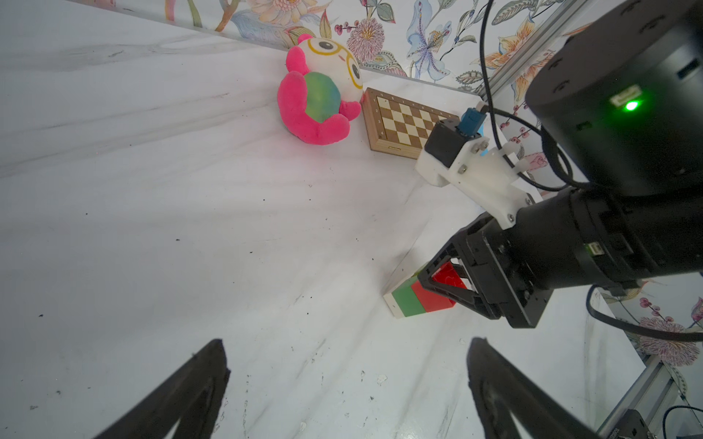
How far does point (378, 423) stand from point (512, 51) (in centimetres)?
87.4

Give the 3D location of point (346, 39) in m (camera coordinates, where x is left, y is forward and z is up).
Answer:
(0.003, 0.522, 0.348)

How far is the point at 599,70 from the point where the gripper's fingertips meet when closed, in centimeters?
13.6

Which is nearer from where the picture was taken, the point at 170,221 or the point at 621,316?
the point at 170,221

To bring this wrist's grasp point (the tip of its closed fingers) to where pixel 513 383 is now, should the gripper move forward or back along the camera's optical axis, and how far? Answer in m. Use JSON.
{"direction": "back", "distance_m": 0.024}

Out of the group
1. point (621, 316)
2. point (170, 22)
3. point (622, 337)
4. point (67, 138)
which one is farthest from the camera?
point (621, 316)

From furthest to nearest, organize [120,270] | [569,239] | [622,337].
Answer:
[622,337] → [120,270] → [569,239]

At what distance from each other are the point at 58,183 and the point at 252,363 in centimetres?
24.5

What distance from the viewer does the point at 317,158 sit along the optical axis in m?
0.377

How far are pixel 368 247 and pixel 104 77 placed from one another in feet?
1.251

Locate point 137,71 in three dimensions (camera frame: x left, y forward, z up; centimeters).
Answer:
(27.3, 31.7, 17.2)

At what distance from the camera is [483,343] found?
8.9 cm

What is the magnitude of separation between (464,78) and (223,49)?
2.111 ft

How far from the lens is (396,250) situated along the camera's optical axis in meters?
0.363

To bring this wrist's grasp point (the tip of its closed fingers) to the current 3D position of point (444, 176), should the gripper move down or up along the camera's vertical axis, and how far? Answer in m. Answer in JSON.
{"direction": "up", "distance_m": 0.078}

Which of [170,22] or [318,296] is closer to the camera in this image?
[318,296]

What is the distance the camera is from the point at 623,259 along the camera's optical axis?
0.401 feet

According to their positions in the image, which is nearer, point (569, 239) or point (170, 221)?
point (569, 239)

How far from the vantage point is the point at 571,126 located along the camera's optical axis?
0.322 ft

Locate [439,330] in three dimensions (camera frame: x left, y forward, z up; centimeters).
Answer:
(-12.3, 33.4, -14.7)

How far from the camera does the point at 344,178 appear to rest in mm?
382

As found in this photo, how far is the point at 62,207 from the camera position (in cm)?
22.7

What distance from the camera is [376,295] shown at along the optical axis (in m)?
0.318

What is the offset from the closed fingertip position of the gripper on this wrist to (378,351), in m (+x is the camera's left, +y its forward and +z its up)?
(-0.035, 0.193, -0.100)

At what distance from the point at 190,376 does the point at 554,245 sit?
188 mm

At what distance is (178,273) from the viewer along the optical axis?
24.2 centimetres

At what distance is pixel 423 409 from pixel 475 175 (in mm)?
254
